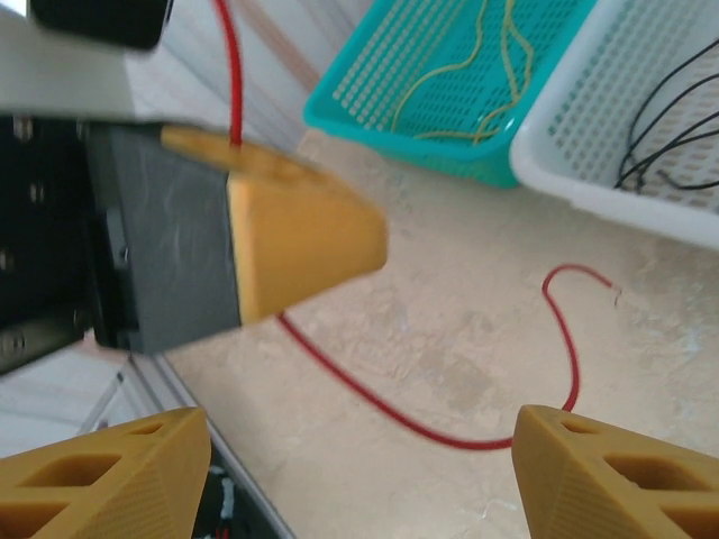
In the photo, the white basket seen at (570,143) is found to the right of the gripper.
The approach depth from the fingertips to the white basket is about 27 centimeters.
